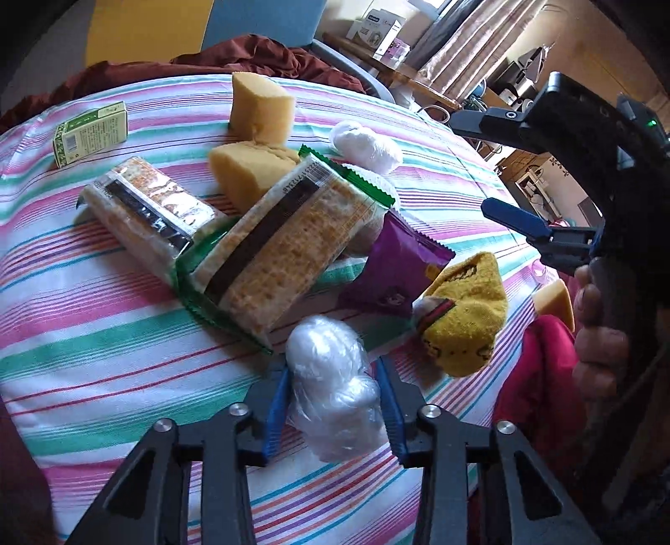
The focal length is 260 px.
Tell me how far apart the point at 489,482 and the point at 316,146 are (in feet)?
0.93

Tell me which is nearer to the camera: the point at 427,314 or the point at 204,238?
the point at 204,238

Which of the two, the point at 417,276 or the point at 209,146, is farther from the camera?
the point at 209,146

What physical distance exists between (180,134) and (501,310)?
0.29 meters

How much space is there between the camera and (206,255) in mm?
118

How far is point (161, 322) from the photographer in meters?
0.11

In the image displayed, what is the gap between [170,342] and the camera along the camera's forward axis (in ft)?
0.36

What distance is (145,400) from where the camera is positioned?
9.1 centimetres

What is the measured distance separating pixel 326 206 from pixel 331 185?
13mm

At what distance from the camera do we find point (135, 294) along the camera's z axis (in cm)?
10.9

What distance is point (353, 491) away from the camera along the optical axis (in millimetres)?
111

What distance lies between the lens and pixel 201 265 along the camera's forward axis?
116 millimetres

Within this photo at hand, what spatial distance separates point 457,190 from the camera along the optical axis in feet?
1.10

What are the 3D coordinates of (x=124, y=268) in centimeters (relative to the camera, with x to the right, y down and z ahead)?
(-11.9, -1.4, 11.1)

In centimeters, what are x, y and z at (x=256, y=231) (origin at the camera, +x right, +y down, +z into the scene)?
(-3.8, -3.0, 12.0)

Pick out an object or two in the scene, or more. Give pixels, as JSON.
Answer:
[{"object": "crumpled clear plastic wad", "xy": [330, 382]}]

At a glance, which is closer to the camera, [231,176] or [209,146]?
[231,176]

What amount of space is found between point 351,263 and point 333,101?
0.29 meters
